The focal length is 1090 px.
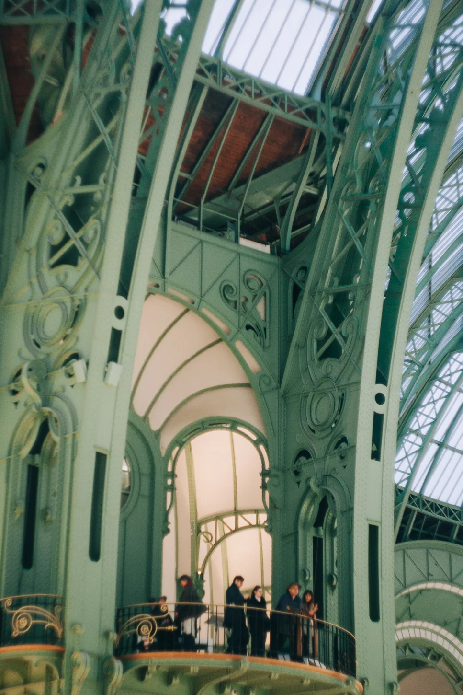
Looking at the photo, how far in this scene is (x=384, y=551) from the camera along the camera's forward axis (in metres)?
23.4

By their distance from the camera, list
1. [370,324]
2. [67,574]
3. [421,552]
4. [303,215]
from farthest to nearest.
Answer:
1. [421,552]
2. [303,215]
3. [370,324]
4. [67,574]

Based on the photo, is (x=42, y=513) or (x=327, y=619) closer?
(x=42, y=513)

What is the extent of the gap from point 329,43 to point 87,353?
10629 mm

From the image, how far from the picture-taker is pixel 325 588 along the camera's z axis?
82.1 ft

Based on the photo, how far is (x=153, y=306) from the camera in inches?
1047

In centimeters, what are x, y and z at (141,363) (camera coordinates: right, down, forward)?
(-224, 39, 2743)

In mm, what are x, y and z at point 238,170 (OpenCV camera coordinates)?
(168, -4415, 27394)

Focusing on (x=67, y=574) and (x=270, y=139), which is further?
(x=270, y=139)

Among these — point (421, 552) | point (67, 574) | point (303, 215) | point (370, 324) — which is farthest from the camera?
point (421, 552)

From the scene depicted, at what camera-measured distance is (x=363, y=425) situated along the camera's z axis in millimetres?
23745

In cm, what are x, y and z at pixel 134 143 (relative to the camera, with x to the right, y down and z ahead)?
(-187, -395, 2125)

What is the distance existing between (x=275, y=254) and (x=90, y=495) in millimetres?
10162

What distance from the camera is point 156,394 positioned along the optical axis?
27.7 meters

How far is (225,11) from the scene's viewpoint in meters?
25.0

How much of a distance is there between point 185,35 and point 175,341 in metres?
8.23

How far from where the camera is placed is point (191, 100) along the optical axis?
2537 cm

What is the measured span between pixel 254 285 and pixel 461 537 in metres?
18.9

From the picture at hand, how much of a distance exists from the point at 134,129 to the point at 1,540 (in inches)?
326

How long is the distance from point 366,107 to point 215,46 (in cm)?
373

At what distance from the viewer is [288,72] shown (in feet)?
86.5

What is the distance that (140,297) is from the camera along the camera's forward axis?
70.6 feet

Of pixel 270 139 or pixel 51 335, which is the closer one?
pixel 51 335
